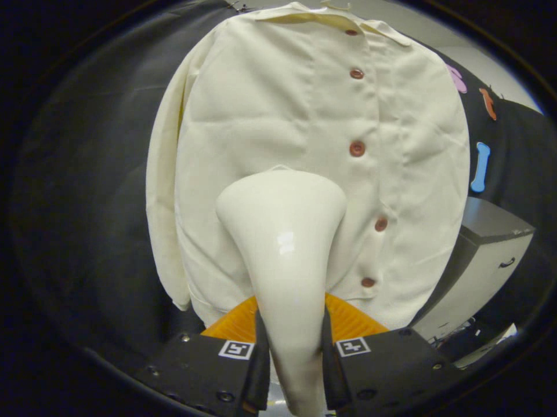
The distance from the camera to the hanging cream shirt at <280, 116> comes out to 0.150 m.
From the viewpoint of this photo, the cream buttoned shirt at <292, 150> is 0.155 m away.
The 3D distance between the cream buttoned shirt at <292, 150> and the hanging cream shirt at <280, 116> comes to 0.040 m.
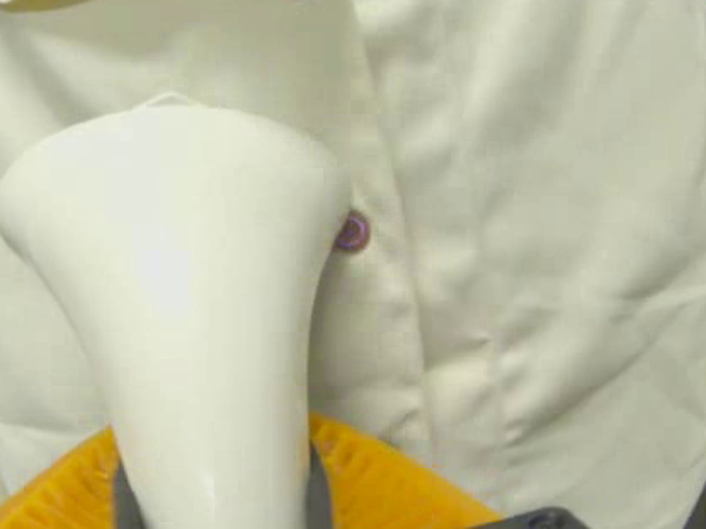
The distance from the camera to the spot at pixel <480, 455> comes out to 0.212 m.
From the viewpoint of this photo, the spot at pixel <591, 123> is 0.199 m away.
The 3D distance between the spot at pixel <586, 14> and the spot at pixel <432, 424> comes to 0.195 m.
